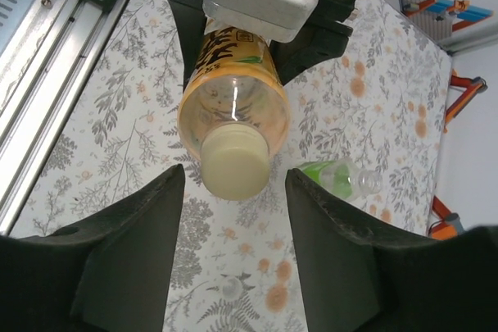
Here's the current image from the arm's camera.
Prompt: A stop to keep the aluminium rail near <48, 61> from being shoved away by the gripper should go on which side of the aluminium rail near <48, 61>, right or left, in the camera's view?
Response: left

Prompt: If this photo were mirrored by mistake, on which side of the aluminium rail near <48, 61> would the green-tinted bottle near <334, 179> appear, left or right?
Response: left

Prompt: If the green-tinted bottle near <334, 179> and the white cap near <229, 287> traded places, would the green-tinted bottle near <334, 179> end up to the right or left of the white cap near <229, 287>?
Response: left

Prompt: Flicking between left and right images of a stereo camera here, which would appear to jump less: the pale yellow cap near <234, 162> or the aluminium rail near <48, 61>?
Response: the aluminium rail

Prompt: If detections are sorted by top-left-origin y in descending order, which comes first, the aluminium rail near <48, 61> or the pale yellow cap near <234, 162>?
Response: the pale yellow cap

